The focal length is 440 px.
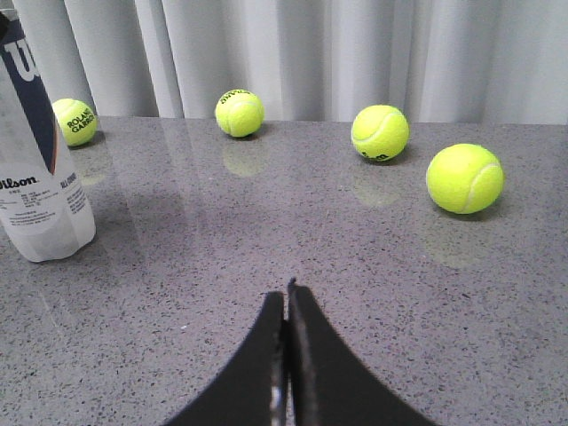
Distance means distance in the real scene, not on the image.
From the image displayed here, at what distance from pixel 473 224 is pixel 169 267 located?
0.927 feet

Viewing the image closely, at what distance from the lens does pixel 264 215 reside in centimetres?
45.0

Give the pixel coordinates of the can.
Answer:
(40, 196)

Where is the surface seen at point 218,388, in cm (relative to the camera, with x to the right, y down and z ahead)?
(-1.0, 3.0, 7.2)

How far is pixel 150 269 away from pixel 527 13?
1.794 ft

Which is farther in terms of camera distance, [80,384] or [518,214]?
[518,214]

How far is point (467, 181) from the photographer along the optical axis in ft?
1.29

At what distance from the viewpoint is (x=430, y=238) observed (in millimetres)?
398

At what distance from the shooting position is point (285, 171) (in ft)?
1.74

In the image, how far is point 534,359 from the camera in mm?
282

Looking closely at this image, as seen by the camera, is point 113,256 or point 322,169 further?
point 322,169

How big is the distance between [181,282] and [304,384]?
30.8 centimetres

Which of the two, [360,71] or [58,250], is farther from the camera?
[360,71]

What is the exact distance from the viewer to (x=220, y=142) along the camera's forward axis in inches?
24.52

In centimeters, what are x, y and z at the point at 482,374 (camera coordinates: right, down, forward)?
(12.6, 10.7, 27.6)

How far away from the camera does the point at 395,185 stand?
485mm

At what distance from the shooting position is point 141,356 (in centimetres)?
30.6

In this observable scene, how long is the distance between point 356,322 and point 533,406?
4.56 inches
